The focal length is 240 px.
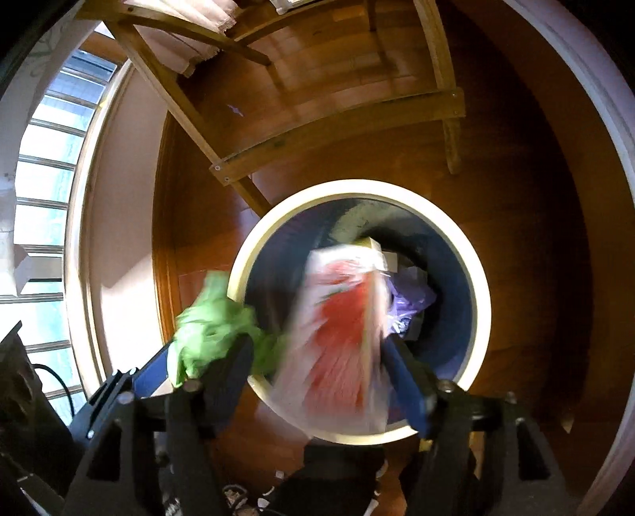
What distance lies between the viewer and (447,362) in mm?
198

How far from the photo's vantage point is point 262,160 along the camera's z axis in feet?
1.116

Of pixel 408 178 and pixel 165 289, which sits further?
pixel 165 289

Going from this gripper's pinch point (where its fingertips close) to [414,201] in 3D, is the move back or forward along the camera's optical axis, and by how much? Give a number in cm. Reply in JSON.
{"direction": "forward", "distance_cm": 4.3}

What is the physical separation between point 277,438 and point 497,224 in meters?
0.669

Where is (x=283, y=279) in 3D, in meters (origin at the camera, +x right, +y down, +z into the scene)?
(-0.042, 0.008, 0.294)

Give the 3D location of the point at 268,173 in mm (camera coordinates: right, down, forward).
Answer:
(-109, -217, 492)

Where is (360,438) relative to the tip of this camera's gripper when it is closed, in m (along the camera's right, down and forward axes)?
(0.036, 0.107, 0.045)

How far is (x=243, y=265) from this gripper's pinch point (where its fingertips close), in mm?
128

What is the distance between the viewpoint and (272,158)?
336 millimetres

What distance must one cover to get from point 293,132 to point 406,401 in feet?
1.102

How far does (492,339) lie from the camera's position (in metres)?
0.337

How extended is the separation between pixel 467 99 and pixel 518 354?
20.31 inches

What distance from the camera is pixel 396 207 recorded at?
0.189 meters

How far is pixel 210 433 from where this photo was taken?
65mm

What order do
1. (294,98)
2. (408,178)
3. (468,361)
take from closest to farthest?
(468,361)
(408,178)
(294,98)

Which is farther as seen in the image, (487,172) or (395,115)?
(487,172)

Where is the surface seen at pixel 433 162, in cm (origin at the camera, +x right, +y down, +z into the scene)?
(20.9, -20.0, 37.5)

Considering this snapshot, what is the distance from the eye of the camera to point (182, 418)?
0.058 meters

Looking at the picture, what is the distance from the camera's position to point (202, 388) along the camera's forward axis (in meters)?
0.075

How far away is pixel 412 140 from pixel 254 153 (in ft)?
0.945

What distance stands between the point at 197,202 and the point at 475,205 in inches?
25.33

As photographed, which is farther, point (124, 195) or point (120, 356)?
point (124, 195)

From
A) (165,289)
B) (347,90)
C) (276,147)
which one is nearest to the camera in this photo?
(276,147)

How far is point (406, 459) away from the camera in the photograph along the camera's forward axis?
1.234 feet

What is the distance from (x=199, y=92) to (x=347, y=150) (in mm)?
655

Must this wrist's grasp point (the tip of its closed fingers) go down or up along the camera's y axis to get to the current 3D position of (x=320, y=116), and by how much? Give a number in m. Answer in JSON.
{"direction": "up", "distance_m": 0.248}
